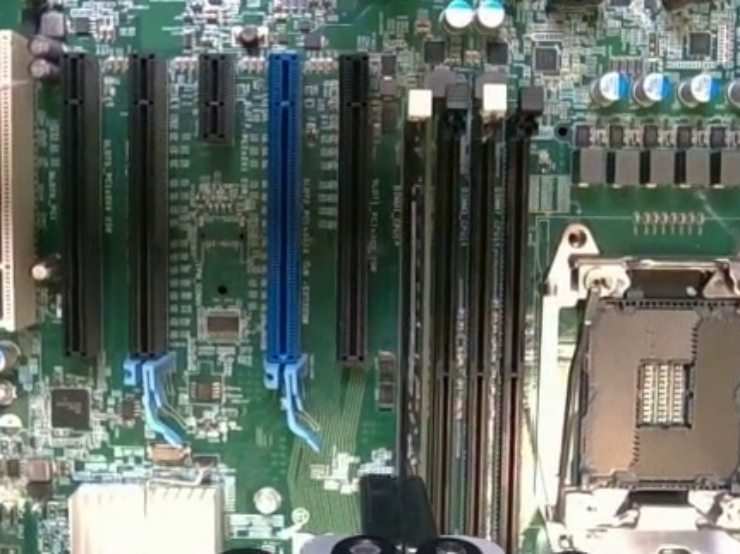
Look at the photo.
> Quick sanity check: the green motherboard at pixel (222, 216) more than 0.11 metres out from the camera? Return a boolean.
true
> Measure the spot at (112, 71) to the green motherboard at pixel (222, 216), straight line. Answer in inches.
2.2 inches
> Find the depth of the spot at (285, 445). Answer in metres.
0.213 metres
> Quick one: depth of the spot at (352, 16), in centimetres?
20.0 centimetres
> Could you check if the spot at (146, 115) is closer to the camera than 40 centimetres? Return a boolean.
true
